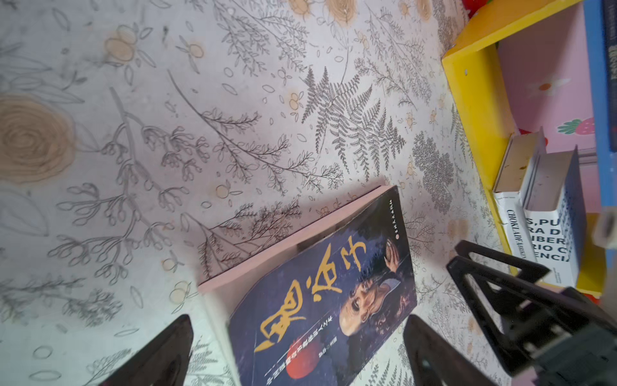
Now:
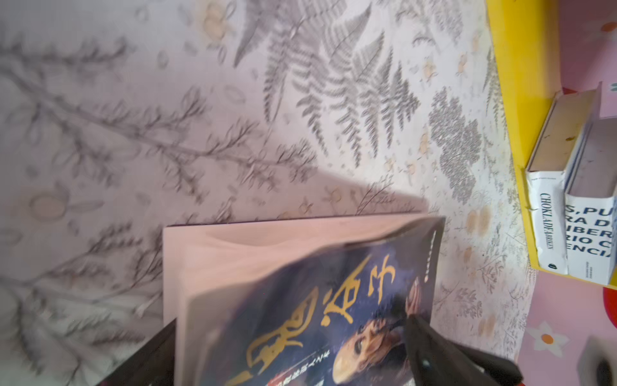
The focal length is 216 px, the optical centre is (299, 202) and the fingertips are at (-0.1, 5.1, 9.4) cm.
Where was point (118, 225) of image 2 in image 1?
[247, 204]
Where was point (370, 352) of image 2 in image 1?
[367, 305]
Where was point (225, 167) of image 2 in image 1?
[295, 176]
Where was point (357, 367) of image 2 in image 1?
[361, 319]
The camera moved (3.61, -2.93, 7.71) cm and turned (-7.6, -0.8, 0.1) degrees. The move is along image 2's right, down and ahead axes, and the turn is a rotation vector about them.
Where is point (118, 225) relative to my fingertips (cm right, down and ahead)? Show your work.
In image 1: (247, 204)
Lens distortion: small
Corrected for the turn = (247, 204) rotated by (7.6, 0.8, -0.1) degrees = (250, 175)
Disparity in x = 250 − 118 = 132 px
Pixels from centre = 250 − 299 = -49 px
Depth = (focal length × move right − pixels from centre × move ahead) ÷ disparity = (216 × 3.61 − (-49) × 7.71) ÷ 132 = (779.76 − (-377.79)) ÷ 132 = 1157.55 ÷ 132 = 8.8 cm
Right of the camera = (x − centre x) × depth ÷ focal length = (118 − 299) × 8.8 ÷ 216 = -7.4 cm
Down from the camera = (y − centre y) × depth ÷ focal length = (225 − 202) × 8.8 ÷ 216 = 0.9 cm
Offset = (right, down, depth) − fingertips = (-7.4, 0.9, 8.8) − (-0.1, 5.1, 9.4) = (-7.3, -4.2, -0.6) cm
Between the fingers? no
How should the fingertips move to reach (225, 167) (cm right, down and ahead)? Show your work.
In image 1: (295, 176)
Lens distortion: small
Corrected for the turn = (295, 176) rotated by (7.6, 0.8, -0.1) degrees = (298, 146)
Disparity in x = 298 − 225 = 73 px
Pixels from centre = 298 − 299 = -1 px
Depth = (focal length × move right − pixels from centre × move ahead) ÷ disparity = (216 × 3.61 − (-1) × 7.71) ÷ 73 = (779.76 − (-7.71)) ÷ 73 = 787.47 ÷ 73 = 10.8 cm
Right of the camera = (x − centre x) × depth ÷ focal length = (225 − 299) × 10.8 ÷ 216 = -3.7 cm
Down from the camera = (y − centre y) × depth ÷ focal length = (167 − 202) × 10.8 ÷ 216 = -1.8 cm
Offset = (right, down, depth) − fingertips = (-3.7, -1.8, 10.8) − (-0.1, 5.1, 9.4) = (-3.6, -6.9, 1.4) cm
Between the fingers? no
